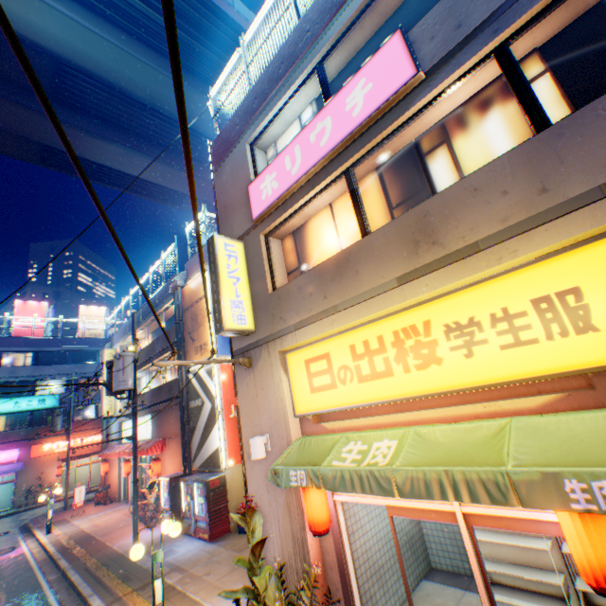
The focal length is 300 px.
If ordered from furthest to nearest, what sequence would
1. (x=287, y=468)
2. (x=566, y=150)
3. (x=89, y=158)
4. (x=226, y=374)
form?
1. (x=89, y=158)
2. (x=226, y=374)
3. (x=287, y=468)
4. (x=566, y=150)

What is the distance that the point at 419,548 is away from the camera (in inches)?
282

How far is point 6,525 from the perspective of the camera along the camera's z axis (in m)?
21.7

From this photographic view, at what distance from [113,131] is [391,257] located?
25.9m

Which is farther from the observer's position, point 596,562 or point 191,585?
point 191,585

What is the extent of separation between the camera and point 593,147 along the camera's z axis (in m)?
3.34

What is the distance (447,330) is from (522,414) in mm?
1322

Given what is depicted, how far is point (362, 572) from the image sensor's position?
578 centimetres

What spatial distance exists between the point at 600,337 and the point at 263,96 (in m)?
8.78

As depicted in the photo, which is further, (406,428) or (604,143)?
(406,428)

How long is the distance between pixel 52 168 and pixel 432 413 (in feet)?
107

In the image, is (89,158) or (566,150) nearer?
(566,150)

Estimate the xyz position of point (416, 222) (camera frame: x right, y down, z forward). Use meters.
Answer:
(1.77, -1.25, 4.73)

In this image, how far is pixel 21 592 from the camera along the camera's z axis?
34.7ft

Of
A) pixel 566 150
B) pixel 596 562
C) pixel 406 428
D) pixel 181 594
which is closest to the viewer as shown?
pixel 596 562

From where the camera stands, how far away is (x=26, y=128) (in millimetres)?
19859

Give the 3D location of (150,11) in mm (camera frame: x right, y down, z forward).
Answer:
(-8430, -16051, 16703)

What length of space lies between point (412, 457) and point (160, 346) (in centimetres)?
1802

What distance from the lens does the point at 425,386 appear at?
4512mm

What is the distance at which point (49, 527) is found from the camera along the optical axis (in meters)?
16.8

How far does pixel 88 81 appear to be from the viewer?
19406 mm

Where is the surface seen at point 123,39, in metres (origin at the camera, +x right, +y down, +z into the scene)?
(-10.07, -14.80, 17.00)

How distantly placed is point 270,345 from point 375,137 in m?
4.70
